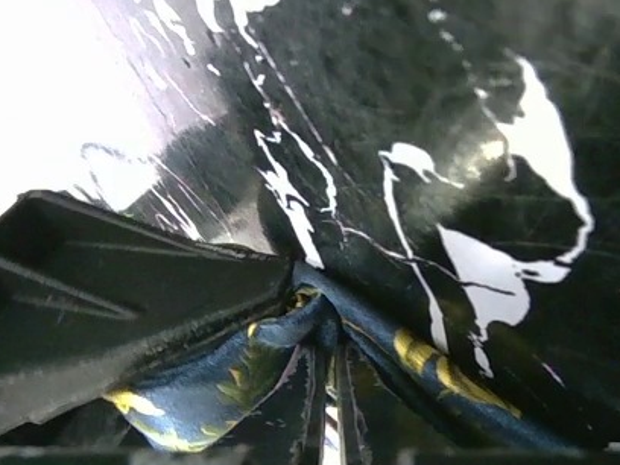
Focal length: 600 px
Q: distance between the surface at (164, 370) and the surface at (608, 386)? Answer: It's about 0.095 meters.
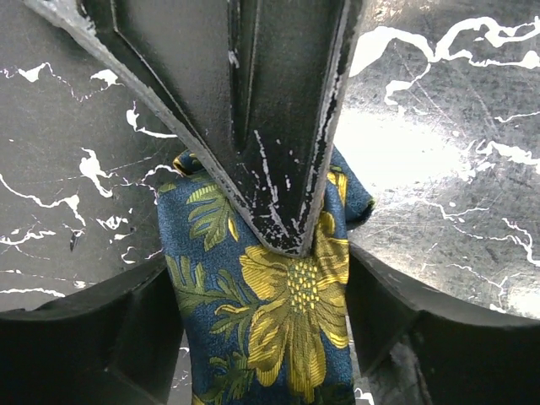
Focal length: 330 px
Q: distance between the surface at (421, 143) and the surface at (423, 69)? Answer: It's about 0.031 meters.
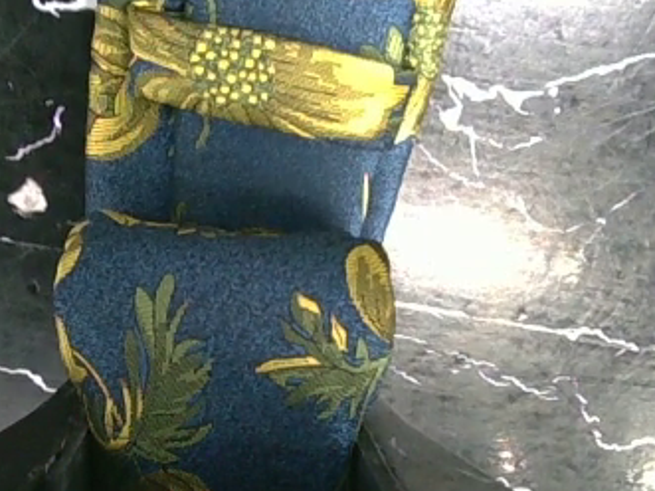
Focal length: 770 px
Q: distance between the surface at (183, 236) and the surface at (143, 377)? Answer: It's about 0.021 meters.
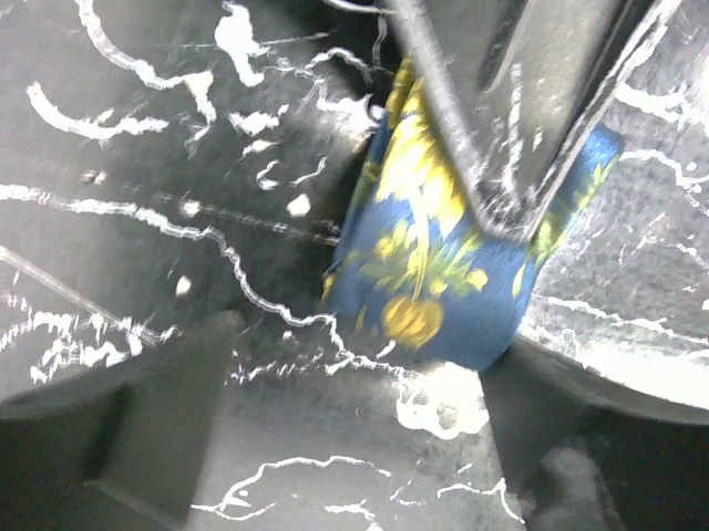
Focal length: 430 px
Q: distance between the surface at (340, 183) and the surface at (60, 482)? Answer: It's about 0.109 meters.
